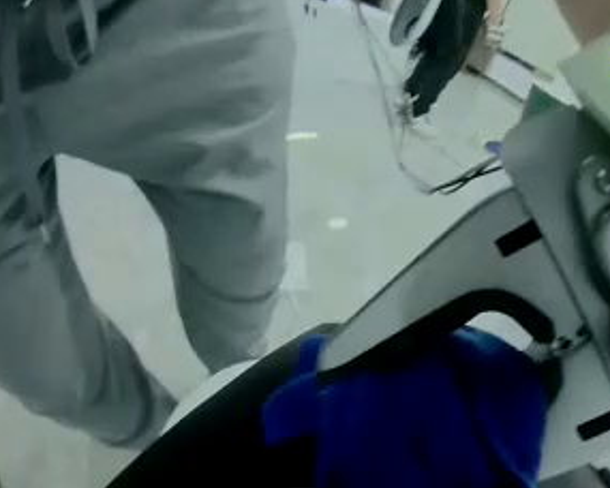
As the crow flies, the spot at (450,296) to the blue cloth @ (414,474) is 6 cm.
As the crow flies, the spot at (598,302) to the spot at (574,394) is 4 cm.
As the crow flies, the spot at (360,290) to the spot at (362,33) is 309 cm.
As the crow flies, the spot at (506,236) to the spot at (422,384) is 6 cm.
